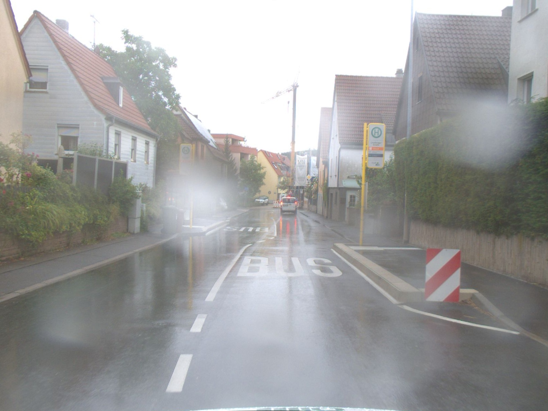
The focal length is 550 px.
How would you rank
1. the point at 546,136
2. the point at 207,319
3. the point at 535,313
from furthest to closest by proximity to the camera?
the point at 546,136
the point at 535,313
the point at 207,319

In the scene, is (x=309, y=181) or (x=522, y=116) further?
(x=309, y=181)

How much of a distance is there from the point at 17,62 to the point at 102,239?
5632 mm

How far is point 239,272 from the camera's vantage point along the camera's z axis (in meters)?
11.6

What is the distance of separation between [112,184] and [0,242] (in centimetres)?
867

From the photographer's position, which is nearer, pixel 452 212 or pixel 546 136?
pixel 546 136

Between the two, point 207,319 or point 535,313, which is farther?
point 535,313

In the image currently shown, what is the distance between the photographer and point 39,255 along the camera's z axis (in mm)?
12930

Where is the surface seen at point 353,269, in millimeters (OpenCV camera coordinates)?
(1207, 921, 8374)

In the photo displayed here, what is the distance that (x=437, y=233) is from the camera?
15358mm

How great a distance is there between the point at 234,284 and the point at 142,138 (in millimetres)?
22305

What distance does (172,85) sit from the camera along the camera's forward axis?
3675 cm

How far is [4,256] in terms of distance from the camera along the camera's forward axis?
11.5 metres

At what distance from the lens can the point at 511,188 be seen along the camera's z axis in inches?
407

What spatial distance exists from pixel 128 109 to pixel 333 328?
2542cm

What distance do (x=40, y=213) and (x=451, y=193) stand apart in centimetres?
981

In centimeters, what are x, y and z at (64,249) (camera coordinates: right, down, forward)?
(-551, 111, 1455)

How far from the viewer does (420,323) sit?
8.11 m

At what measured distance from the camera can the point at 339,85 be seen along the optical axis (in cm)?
4229

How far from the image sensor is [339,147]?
40.3 metres

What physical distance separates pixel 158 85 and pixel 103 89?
339 inches

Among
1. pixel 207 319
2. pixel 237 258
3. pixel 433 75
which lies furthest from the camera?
pixel 433 75

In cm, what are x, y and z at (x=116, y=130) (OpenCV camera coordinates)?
(-747, -339, 2625)
